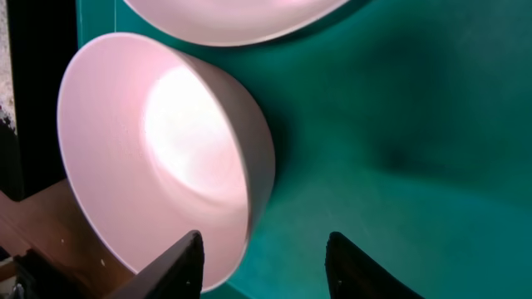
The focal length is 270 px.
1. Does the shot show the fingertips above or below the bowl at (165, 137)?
below
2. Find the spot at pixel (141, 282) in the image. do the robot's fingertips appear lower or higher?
higher
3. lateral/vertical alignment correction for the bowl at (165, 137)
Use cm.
6.2 centimeters to the left, 0.7 centimeters up
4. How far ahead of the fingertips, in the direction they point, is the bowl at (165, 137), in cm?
roughly 8.5 centimeters
